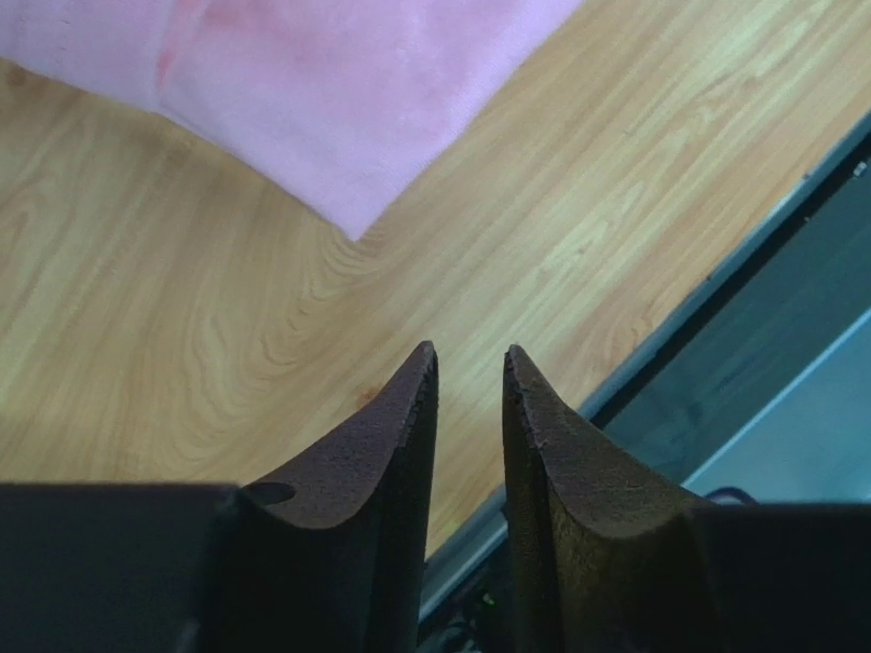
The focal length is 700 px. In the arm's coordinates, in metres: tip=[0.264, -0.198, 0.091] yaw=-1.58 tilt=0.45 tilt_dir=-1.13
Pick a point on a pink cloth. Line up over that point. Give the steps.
Pink cloth: pixel (312, 12)
Going straight down, the gripper lands at: (376, 199)
Gap right in the image ≈ -0.010 m
Gap up in the image ≈ 0.053 m
Image right, in the arm's axes = (cos(yaw), sin(yaw)) = (cos(-1.58), sin(-1.58)) = (-0.009, -1.000)
Image up, in the arm's axes = (-sin(yaw), cos(yaw)) = (1.000, -0.009)
Move = gap right × image right + gap up × image up = -0.010 × (-0.009, -1.000) + 0.053 × (1.000, -0.009) = (0.053, 0.010) m
Goal = tip + move = (0.264, -0.198) + (0.053, 0.010) = (0.317, -0.188) m
Length of the move = √(0.053² + 0.010²) = 0.054 m
Lined up to begin with (within 0.02 m)? 0.054 ≥ 0.02, so no
